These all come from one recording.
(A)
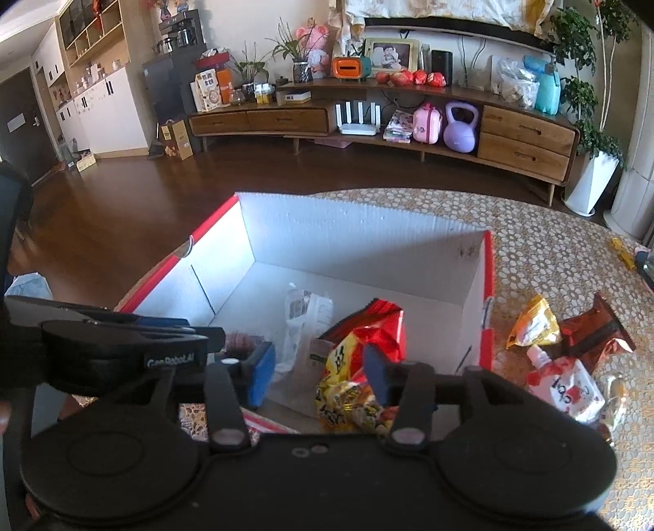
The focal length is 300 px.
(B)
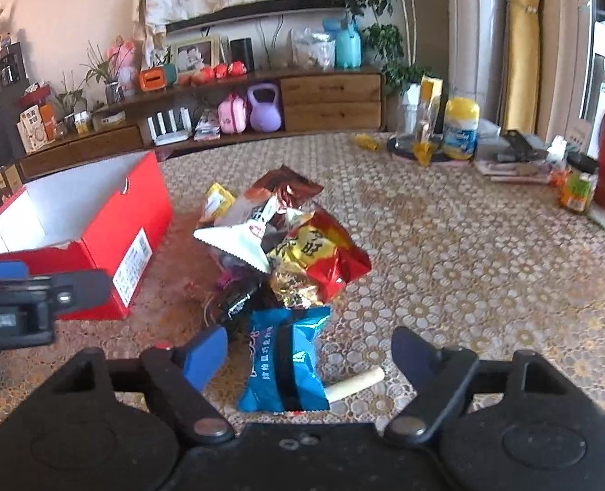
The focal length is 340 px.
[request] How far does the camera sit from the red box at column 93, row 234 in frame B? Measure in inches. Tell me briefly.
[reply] Estimated at 10.7 inches.
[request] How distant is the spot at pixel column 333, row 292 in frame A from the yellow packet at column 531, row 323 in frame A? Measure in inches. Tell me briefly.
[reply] About 8.9 inches, straight-line.
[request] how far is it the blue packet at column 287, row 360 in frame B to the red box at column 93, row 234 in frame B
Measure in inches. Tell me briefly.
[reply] Somewhere around 8.4 inches.
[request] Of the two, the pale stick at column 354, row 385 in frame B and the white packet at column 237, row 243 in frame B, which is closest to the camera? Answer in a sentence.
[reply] The pale stick is closer.
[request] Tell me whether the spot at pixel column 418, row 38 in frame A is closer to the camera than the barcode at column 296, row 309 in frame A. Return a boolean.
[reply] false
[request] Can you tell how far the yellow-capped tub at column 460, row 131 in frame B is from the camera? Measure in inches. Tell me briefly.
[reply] 20.2 inches, roughly.
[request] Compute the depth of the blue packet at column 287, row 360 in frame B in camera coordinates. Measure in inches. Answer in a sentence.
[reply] It's about 8.7 inches away.
